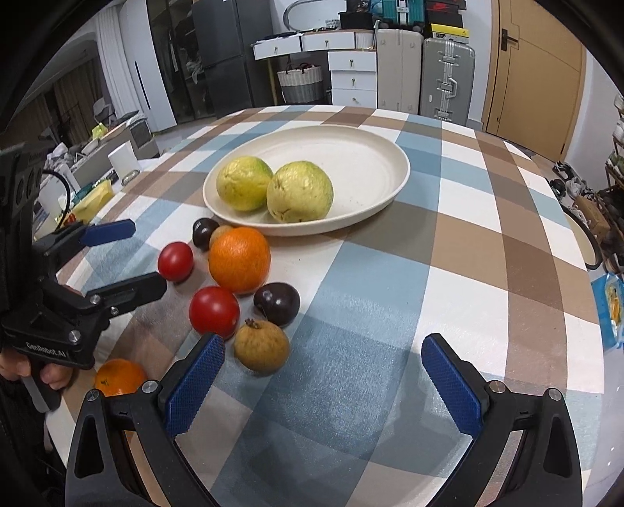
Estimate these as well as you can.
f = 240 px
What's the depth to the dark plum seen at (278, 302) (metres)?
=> about 0.137 m
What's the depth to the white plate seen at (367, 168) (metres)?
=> about 0.248 m
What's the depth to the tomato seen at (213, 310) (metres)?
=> about 0.129 m
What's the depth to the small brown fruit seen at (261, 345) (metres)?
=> about 0.115 m
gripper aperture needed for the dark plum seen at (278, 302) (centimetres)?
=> about 2.7 cm
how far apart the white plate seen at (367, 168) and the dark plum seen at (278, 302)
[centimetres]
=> about 18.9 cm
